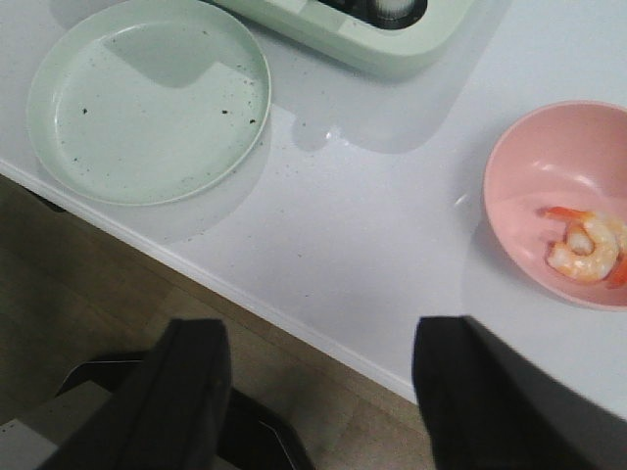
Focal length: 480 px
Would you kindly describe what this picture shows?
A white table seen from above holds a pale green plate, part of a pale green object and a pink bowl with a shrimp in it, with dark gripper fingers blurred in the foreground.
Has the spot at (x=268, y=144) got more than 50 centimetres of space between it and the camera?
nope
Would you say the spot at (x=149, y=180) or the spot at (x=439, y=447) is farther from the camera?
the spot at (x=149, y=180)
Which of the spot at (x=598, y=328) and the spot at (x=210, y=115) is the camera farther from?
the spot at (x=210, y=115)
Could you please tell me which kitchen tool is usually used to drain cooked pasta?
A colander
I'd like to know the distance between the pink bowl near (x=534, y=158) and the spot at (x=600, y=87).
about 10.5 centimetres
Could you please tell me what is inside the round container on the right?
A shrimp
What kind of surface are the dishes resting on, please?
A smooth white tabletop
